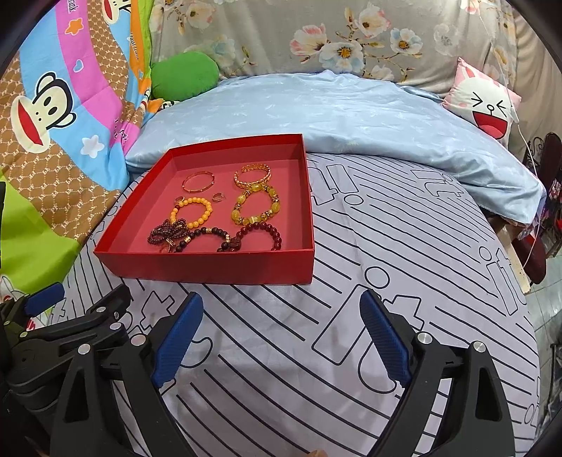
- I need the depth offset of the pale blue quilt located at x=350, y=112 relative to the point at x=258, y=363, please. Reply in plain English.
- By about 29.6 cm.
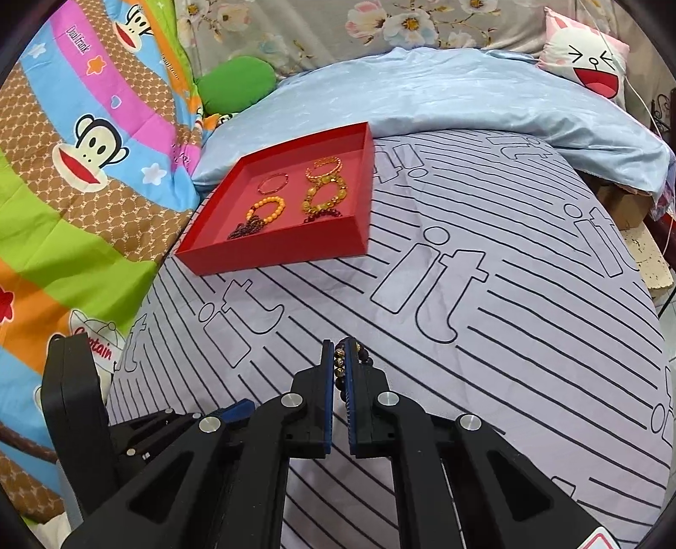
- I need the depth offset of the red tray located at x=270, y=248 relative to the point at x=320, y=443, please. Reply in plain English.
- By about 20.4 cm.
